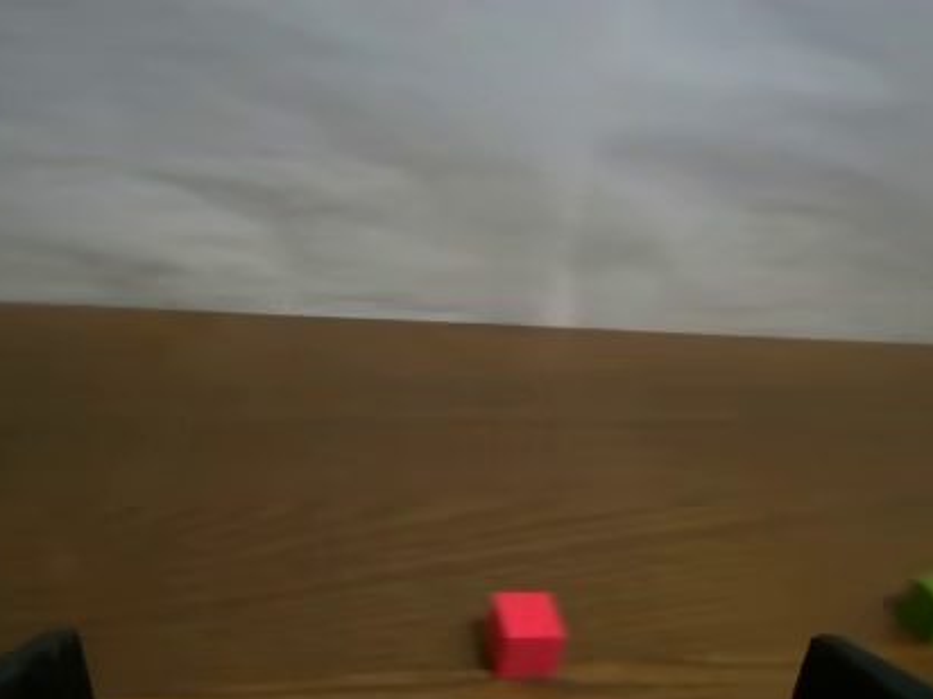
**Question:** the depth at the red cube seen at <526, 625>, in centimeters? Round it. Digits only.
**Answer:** 32

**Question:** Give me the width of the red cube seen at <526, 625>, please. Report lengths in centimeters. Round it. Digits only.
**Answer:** 3

